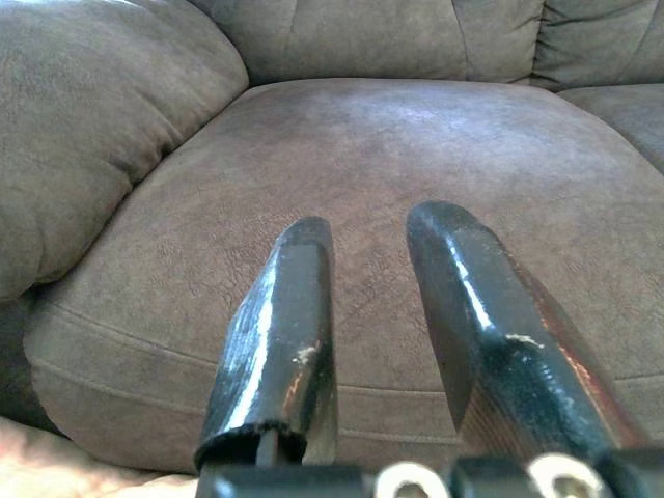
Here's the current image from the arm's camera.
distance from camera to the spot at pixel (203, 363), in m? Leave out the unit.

0.27

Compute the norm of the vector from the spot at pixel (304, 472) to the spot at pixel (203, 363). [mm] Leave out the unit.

241

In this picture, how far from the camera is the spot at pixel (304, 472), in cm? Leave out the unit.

5

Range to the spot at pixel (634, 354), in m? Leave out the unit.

0.26

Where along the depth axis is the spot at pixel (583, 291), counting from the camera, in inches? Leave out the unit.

11

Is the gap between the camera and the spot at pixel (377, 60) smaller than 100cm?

Yes

